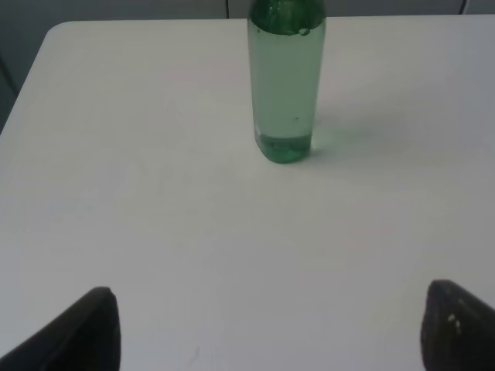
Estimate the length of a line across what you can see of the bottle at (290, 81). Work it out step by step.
Actual span: about 6.3 cm
Opposite edges: (250, 81), (319, 81)
Span in pixels = 319 - 250 = 69 px
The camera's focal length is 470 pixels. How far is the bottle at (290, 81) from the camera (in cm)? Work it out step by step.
Depth = focal length * actual span / span in pixels = 470 * 6.3 / 69 = 42.9 cm
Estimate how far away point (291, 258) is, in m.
0.431
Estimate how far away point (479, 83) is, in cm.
58.8
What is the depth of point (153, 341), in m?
0.385
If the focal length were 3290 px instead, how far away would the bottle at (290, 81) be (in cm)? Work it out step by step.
Depth = focal length * actual span / span in pixels = 3290 * 6.3 / 69 = 300.4 cm
